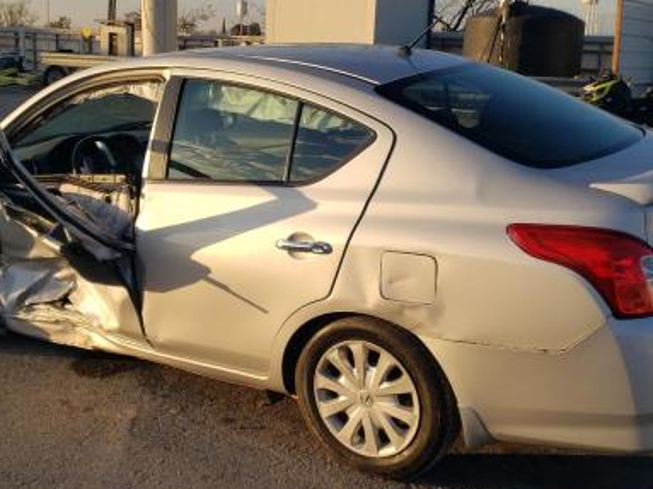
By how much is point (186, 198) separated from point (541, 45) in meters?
13.0

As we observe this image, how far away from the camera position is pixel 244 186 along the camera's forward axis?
11.6ft

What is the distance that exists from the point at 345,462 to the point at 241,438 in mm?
496

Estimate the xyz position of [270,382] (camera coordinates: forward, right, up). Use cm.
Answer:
(356, -23, -56)

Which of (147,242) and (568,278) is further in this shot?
(147,242)

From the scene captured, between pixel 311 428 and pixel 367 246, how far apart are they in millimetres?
885

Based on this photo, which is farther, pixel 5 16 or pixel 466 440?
pixel 5 16

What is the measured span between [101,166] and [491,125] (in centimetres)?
205

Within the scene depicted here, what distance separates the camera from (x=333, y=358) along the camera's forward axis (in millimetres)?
3350

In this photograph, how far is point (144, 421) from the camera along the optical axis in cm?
384

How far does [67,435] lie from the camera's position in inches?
146

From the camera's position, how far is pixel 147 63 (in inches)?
155

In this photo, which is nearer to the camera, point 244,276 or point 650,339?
point 650,339

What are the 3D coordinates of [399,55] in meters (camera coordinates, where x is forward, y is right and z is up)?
(3.98, 0.33, 0.84)

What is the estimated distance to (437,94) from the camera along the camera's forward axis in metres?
3.53

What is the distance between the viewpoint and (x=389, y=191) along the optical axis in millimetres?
3193

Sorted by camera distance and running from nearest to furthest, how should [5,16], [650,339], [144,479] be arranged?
[650,339], [144,479], [5,16]

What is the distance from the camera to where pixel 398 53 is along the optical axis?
13.2 feet

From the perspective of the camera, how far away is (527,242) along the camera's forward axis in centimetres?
290

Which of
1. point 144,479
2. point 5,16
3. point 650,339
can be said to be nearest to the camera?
point 650,339

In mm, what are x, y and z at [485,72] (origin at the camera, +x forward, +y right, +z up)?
(4059, 719, 782)

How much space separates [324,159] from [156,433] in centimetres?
138

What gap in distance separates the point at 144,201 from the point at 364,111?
1082mm
